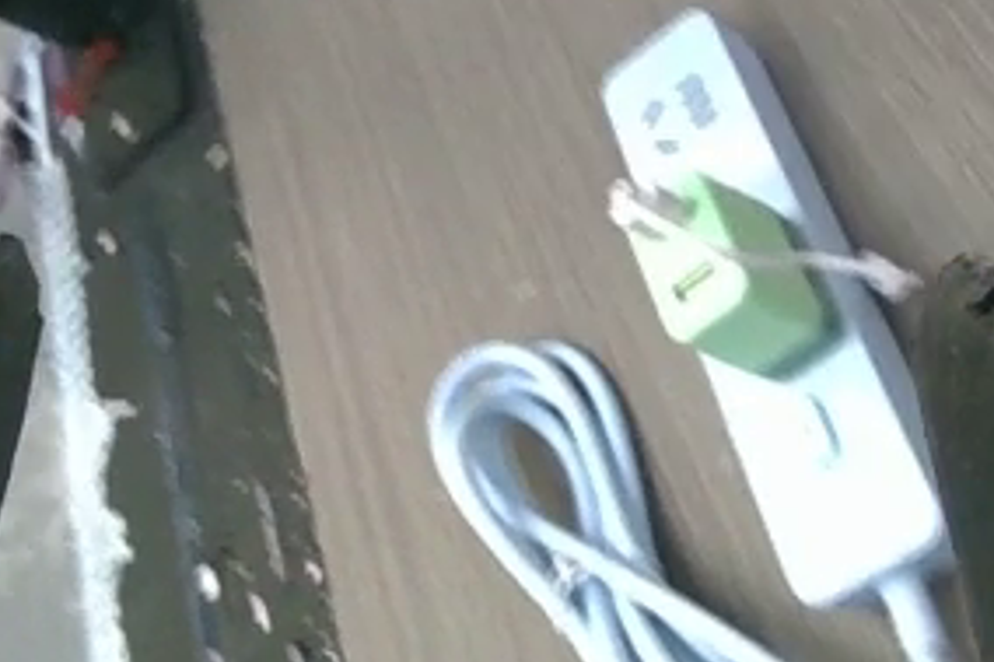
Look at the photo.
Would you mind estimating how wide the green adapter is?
Approx. 1.5 inches
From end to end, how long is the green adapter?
Approx. 2.1 inches
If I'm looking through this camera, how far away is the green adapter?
Approx. 13.9 inches
